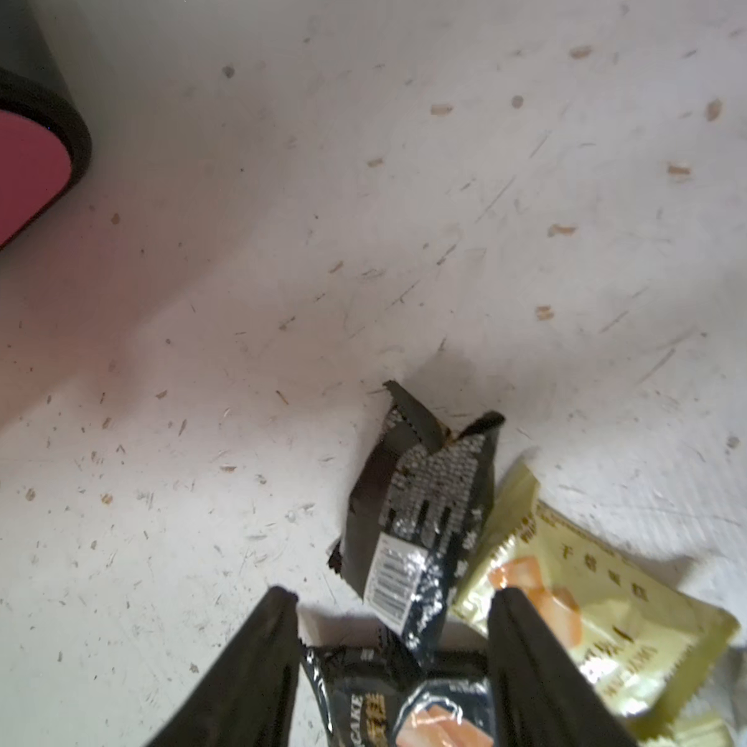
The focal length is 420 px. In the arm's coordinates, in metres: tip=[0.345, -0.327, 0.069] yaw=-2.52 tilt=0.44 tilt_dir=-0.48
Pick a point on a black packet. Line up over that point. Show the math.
Black packet: at (399, 704)
Where the gripper would land: (414, 552)
Error right in the image ≈ -0.008 m
Error up in the image ≈ -0.062 m
Image right, in the arm's axes = (cos(yaw), sin(yaw)) = (cos(-2.52), sin(-2.52)) = (-0.813, -0.582)
Image up, in the arm's axes = (-sin(yaw), cos(yaw)) = (0.582, -0.813)
Move = error right × image right + error up × image up = -0.008 × (-0.813, -0.582) + (-0.062) × (0.582, -0.813) = (-0.030, 0.055) m
Goal = tip + move = (0.345, -0.327) + (-0.030, 0.055) = (0.315, -0.272) m
Distance to move = √((-0.030)² + 0.055²) = 0.063 m
Lined up to begin with (within 0.02 m)? 0.063 ≥ 0.02, so no
